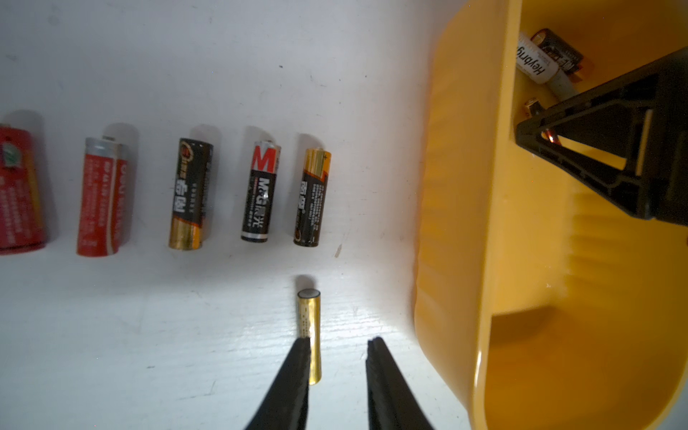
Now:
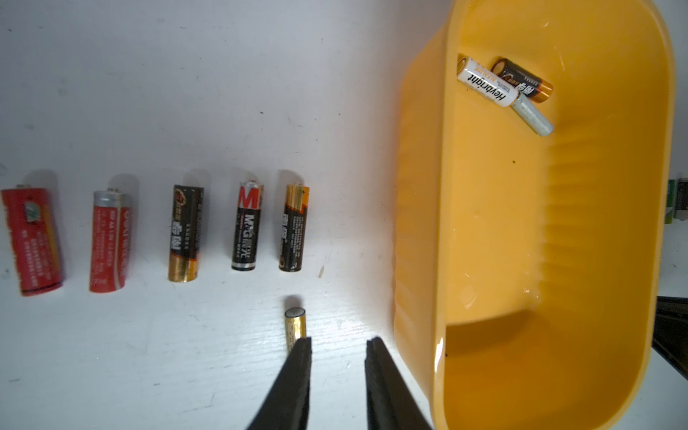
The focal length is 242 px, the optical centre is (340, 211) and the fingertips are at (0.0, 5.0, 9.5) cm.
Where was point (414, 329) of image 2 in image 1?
[444, 317]
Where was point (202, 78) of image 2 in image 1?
[216, 21]
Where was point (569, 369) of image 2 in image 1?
[600, 369]
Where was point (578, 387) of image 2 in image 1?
[613, 389]
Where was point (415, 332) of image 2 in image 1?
[446, 321]
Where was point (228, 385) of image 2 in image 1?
[231, 371]
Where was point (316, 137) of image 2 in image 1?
[340, 99]
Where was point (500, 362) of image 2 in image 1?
[522, 360]
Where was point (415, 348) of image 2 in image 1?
[445, 338]
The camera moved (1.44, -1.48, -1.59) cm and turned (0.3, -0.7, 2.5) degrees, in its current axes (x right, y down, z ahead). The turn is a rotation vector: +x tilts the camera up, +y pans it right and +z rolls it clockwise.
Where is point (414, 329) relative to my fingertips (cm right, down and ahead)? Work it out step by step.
Same point in image 1: (444, 317)
Lens distortion: small
With the camera's turn undone = (444, 317) rotated by (-0.3, 0.7, -2.5) degrees = (452, 314)
Disparity in x = 452 − 414 = 38 px
Pixels from centre = 452 − 340 = 112 px
Depth = (focal length × move right − pixels from centre × move ahead) ÷ disparity = (242 × 1.44 − 112 × (-1.59)) ÷ 38 = (348.48 − (-178.08)) ÷ 38 = 526.56 ÷ 38 = 13.9 cm
Right of the camera ≈ 4.2 cm
Down from the camera ≈ 6.3 cm
Offset = (right, down, depth) − fingertips = (4.2, 6.3, 13.9) − (0.0, 5.0, 9.5) = (4.2, 1.3, 4.4) cm
Between the fingers? no
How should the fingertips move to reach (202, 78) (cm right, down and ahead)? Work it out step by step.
Same point in image 1: (216, 21)
Lens distortion: small
With the camera's turn undone = (216, 21) rotated by (-0.3, 0.7, -2.5) degrees = (212, 30)
Disparity in y = 30 − 78 = -48 px
Pixels from centre = 30 − 211 = -181 px
Depth = (focal length × move down − pixels from centre × move ahead) ÷ disparity = (242 × (-1.48) − (-181) × (-1.59)) ÷ (-48) = (-358.16 − 287.79) ÷ (-48) = -645.95 ÷ (-48) = 13.5 cm
Right of the camera ≈ -7.8 cm
Down from the camera ≈ -7.0 cm
Offset = (right, down, depth) − fingertips = (-7.8, -7.0, 13.5) − (0.0, 5.0, 9.5) = (-7.8, -12.0, 4.0) cm
Between the fingers? no
